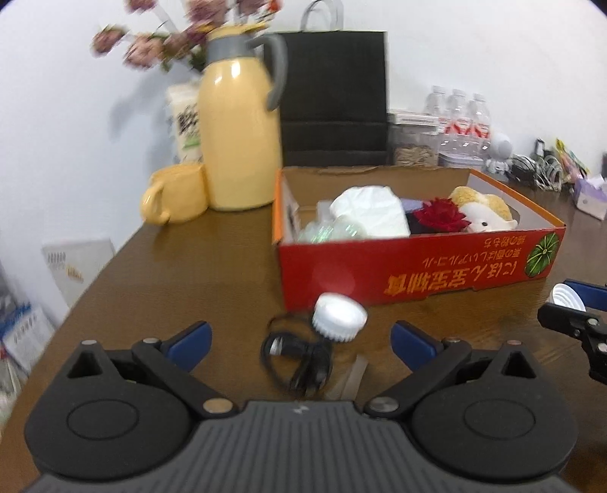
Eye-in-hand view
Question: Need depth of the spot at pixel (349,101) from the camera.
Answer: About 20.0in.

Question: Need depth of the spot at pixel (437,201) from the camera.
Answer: About 10.4in.

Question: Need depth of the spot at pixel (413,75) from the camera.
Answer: About 22.1in.

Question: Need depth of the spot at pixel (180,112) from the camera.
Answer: About 17.6in.

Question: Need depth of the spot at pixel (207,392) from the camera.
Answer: About 2.5in.

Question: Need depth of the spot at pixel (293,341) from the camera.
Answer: About 7.9in.

